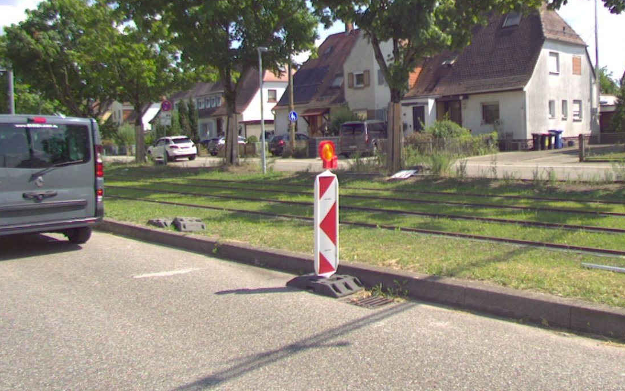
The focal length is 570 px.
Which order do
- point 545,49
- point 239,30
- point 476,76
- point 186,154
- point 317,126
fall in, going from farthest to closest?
1. point 317,126
2. point 186,154
3. point 476,76
4. point 545,49
5. point 239,30

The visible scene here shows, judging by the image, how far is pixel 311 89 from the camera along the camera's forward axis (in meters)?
44.8

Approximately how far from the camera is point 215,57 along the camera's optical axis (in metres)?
24.8

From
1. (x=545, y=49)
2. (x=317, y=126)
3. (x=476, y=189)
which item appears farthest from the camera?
(x=317, y=126)

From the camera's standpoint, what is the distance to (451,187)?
49.2 ft

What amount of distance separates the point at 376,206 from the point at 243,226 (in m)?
3.37

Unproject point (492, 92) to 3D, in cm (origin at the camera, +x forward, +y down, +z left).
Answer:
(3019, -547, -991)

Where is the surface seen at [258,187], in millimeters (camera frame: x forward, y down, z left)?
(18650, -267, 1663)

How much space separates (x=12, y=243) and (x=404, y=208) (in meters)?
6.96

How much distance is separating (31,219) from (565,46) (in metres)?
31.2

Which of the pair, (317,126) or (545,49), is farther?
(317,126)

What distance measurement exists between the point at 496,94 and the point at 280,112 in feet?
66.9

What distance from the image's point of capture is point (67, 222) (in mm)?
8192

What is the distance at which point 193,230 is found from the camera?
9212mm

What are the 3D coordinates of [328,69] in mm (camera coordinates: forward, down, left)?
(44697, -9621, -1315)

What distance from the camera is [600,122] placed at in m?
34.7

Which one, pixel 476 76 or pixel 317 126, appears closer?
pixel 476 76

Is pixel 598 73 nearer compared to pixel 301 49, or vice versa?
pixel 301 49

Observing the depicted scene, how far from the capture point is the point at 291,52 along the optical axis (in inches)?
1072

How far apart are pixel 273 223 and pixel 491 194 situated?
5.85 m

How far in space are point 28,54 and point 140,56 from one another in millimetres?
12703

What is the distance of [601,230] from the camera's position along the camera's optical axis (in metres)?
8.10

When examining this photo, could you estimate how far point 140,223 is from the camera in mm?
10623
